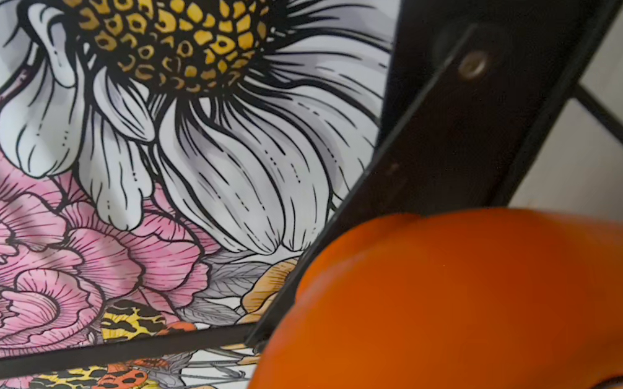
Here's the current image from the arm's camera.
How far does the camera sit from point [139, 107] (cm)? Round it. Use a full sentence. Relative to the camera, point [139, 107] sits at a depth of 18 cm.
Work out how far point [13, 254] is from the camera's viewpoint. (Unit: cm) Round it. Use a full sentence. In this image, the depth of point [13, 254] is roughly 22 cm.
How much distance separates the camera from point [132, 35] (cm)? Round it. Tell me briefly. The picture puts point [132, 35] at a depth of 16 cm.
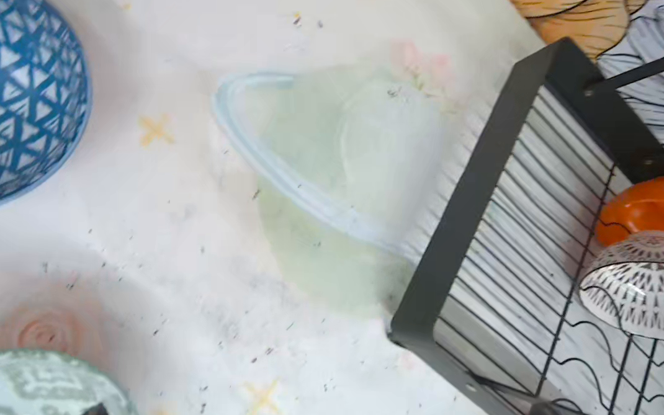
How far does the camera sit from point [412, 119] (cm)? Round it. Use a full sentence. Relative to the camera, point [412, 119] sits at a depth of 37 cm.
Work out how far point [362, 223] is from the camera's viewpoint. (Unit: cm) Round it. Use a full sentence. In this image, the depth of point [362, 223] is roughly 34 cm.
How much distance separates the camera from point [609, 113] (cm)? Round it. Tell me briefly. The picture puts point [609, 113] at a depth of 40 cm.
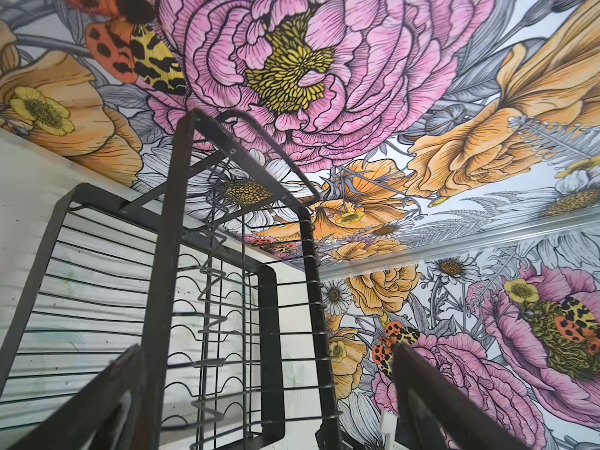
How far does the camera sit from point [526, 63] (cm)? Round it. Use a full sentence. Relative to the camera, point [526, 63] sits at a depth of 31 cm.
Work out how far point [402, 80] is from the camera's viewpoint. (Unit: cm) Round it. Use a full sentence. In this image, the depth of point [402, 80] is roughly 30 cm.
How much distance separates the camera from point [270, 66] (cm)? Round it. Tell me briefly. The picture puts point [270, 66] at a depth of 26 cm.
